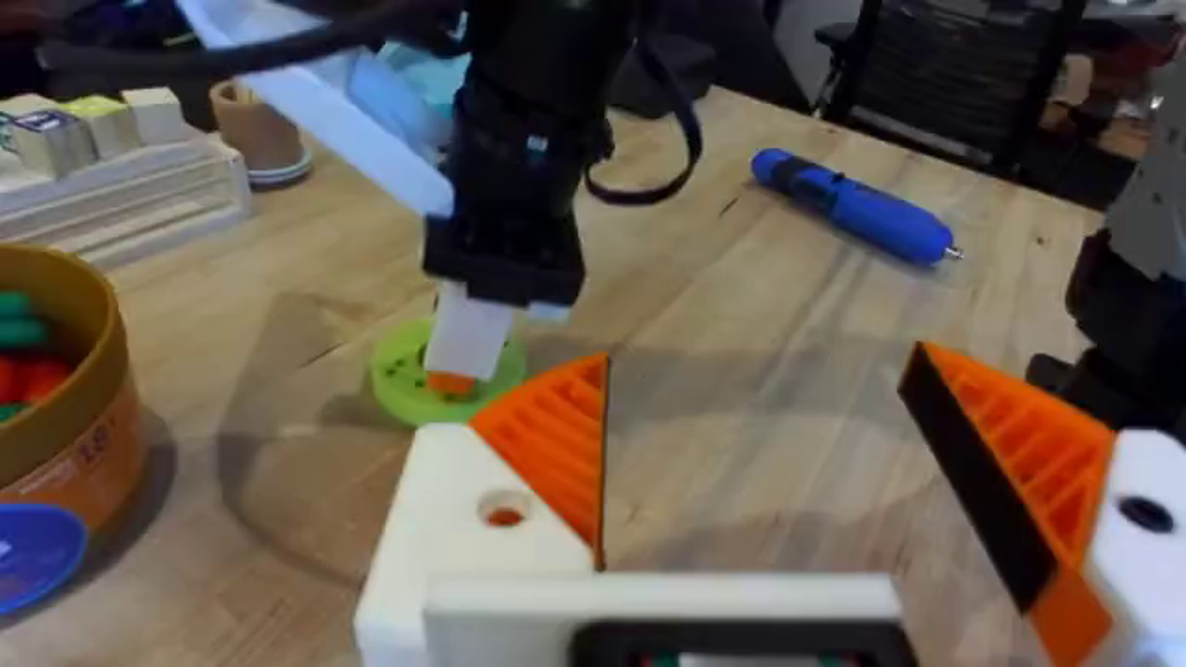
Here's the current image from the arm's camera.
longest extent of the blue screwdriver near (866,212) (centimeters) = 21.5
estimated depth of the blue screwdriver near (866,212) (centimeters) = 61.0
